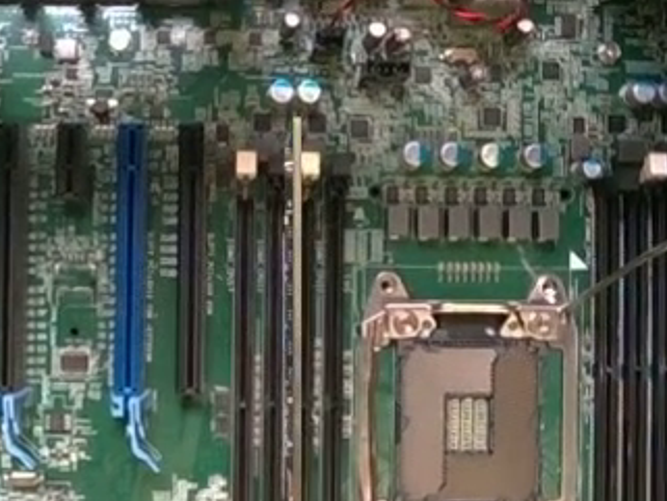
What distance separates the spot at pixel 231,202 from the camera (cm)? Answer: 28.1cm.
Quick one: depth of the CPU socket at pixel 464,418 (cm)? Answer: 28.9cm.
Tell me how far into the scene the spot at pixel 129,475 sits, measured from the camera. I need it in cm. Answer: 27.3cm.
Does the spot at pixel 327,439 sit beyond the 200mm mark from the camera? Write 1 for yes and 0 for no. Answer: 1
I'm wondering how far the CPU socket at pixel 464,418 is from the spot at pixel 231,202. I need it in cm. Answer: 11.0cm.
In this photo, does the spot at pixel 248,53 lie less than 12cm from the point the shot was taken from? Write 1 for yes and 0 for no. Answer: 0
